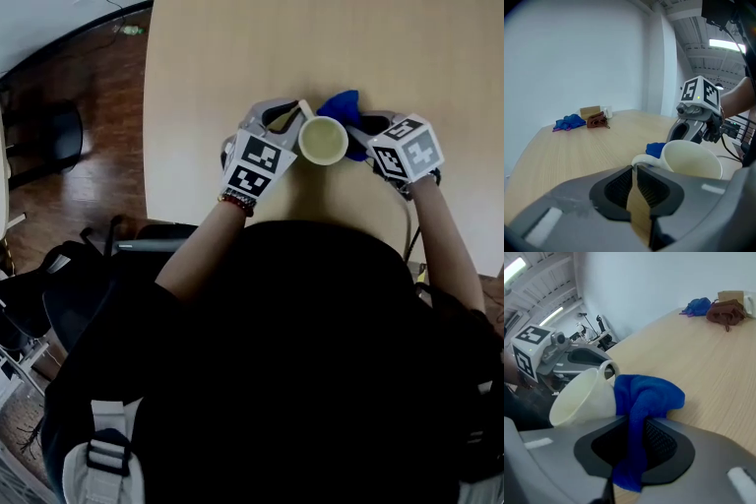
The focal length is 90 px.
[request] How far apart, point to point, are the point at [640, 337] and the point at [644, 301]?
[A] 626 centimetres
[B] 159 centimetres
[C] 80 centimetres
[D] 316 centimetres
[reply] [C] 80 centimetres
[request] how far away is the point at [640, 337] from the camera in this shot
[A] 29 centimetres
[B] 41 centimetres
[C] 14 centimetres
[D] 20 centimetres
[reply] [B] 41 centimetres
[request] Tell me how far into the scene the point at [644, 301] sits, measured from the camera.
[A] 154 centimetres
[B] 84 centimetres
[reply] [B] 84 centimetres
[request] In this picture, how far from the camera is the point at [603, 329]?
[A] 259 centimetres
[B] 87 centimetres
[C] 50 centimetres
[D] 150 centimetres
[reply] [A] 259 centimetres
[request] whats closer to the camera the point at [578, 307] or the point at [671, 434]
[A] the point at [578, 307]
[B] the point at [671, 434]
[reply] [B] the point at [671, 434]
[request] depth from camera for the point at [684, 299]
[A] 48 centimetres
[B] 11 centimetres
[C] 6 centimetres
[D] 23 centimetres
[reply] [A] 48 centimetres
